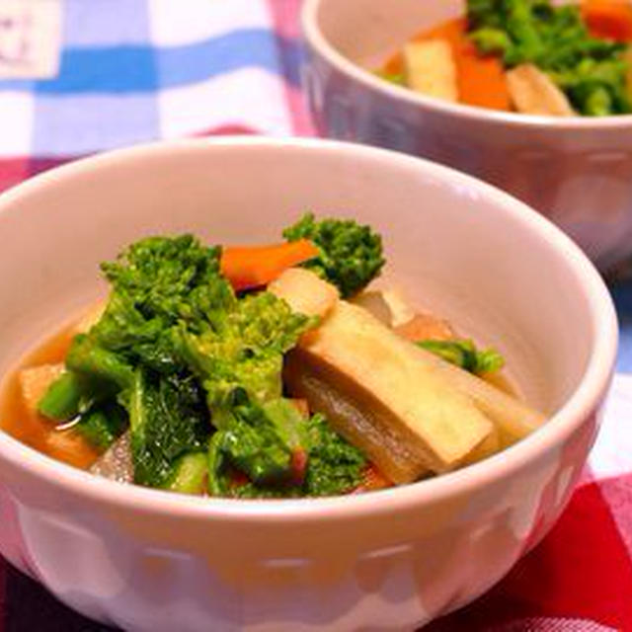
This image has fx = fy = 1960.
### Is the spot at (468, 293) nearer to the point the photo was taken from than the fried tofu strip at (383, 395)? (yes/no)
no

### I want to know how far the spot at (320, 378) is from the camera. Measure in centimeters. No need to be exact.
39 cm.

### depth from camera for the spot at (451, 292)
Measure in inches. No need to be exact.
I'd say 18 in.

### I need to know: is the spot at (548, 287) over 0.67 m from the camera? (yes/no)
no

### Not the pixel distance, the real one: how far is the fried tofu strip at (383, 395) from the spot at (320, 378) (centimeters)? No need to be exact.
About 2 cm.

